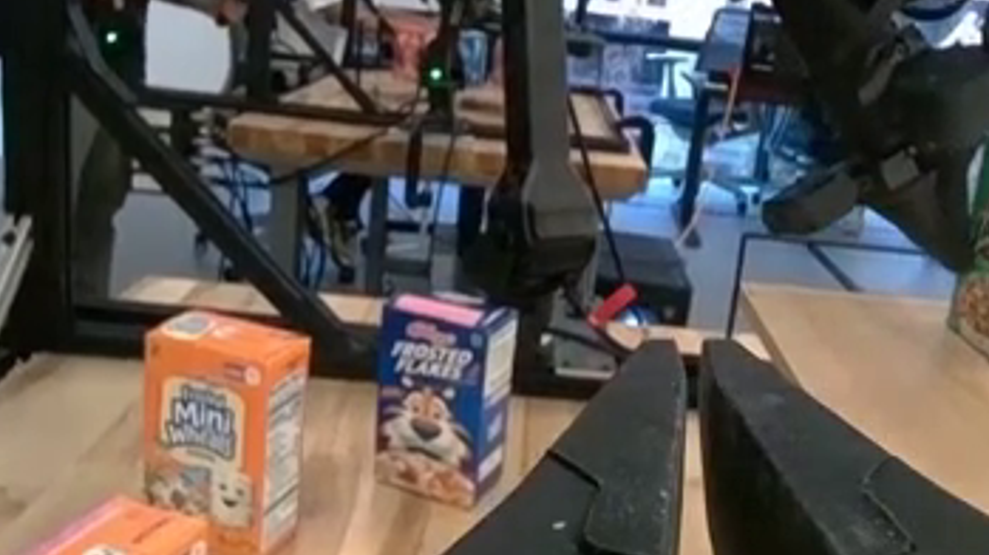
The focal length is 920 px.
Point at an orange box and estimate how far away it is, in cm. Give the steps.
Location: (225, 363)
Edge pixels: (145, 434), (298, 445)
Apparent size = √((298 - 145)² + (445 - 434)²) = 153 px
Actual size ≈ 7.9 cm
Distance from the camera = focal length × actual size / apparent size = 920 × 7.9 / 153 = 47.5 cm
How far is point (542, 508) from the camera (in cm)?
6.6
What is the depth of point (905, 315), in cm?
58.6
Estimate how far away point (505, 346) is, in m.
0.570
